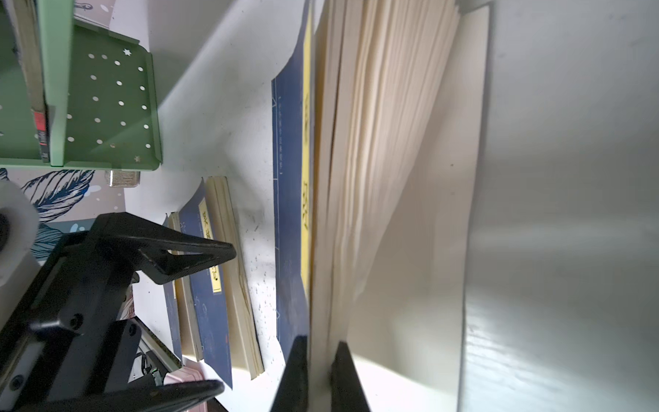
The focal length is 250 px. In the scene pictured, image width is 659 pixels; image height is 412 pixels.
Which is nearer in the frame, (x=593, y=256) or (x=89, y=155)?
(x=593, y=256)

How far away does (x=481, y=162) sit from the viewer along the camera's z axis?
10.8 centimetres

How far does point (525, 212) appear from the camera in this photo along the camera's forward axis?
0.100 m

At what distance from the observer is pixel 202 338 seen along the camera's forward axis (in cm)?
29.9

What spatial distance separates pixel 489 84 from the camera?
10.5 centimetres

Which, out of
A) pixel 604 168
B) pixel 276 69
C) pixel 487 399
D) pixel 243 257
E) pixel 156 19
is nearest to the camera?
pixel 604 168

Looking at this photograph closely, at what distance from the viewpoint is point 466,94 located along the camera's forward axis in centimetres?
11.0

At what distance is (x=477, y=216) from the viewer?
4.32 inches

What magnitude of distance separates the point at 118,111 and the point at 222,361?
375 mm

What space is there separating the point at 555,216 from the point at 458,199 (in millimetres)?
32

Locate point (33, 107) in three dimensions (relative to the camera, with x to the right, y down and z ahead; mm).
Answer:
(-215, -67, 171)

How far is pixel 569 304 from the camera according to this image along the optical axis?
94 mm

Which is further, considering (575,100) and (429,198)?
(429,198)

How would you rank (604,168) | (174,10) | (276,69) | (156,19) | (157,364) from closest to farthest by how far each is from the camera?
(604,168), (276,69), (174,10), (156,19), (157,364)

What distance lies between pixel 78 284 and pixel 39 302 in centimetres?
1.6

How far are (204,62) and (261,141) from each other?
0.147 meters

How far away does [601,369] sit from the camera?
9.0 cm

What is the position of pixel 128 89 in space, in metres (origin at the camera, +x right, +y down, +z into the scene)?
(-0.319, -0.173, 0.378)

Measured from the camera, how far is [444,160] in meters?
0.116

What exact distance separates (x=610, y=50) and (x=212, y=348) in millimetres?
355

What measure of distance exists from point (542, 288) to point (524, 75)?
0.251 feet

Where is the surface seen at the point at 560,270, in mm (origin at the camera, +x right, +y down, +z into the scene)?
(85, 22, 95)

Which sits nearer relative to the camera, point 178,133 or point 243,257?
point 243,257
